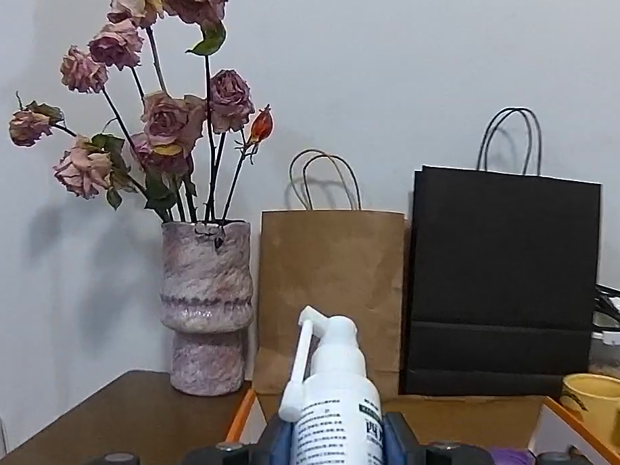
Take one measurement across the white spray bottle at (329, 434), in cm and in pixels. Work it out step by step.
Actual size ≈ 2.4 cm
Edges: (293, 436), (382, 433)
Size in the image = √((382 − 293)² + (436 − 433)²) = 89 px
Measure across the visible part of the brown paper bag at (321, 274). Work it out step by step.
Actual size ≈ 20.3 cm
Edges: (259, 271), (401, 278)
Size in the image = √((401 − 259)² + (278 − 271)²) = 142 px
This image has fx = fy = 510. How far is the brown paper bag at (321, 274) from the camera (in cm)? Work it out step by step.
Depth = focal length × actual size / size in the image = 510 × 20.3 / 142 = 72.9 cm
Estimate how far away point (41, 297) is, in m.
0.795
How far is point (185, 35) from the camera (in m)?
0.706
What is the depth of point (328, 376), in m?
0.152
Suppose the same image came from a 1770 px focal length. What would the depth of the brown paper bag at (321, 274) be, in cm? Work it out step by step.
Depth = focal length × actual size / size in the image = 1770 × 20.3 / 142 = 253.0 cm
